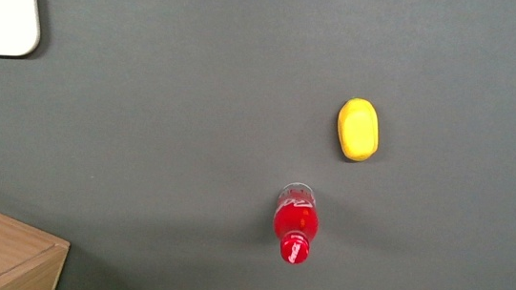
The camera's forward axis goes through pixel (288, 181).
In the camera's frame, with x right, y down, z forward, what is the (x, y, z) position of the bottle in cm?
(0.8, 4.1, 39.9)
